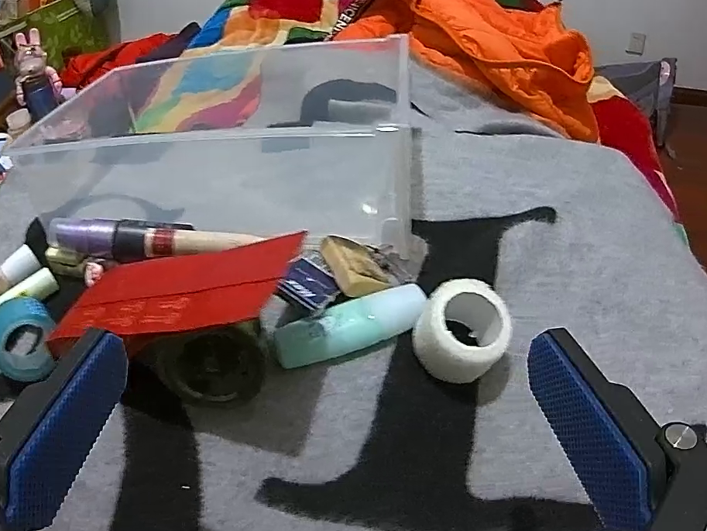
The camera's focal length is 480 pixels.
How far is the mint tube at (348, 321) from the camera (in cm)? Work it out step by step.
Real span ~ 2.3 cm
Edge pixels: (342, 302), (358, 352)
Span in the image = sqrt((358 - 342)**2 + (352 - 302)**2) = 52 px
Depth = focal length * real span / span in the image = 480 * 2.3 / 52 = 21.2 cm
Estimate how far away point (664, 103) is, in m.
1.373
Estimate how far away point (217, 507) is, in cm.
14.4
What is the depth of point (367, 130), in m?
0.216
